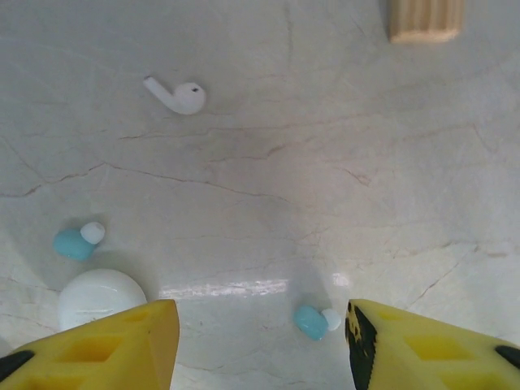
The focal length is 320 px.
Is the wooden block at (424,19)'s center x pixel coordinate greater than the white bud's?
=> yes
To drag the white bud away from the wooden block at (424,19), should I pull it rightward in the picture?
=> no
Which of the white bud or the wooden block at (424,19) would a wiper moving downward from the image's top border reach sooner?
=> the wooden block
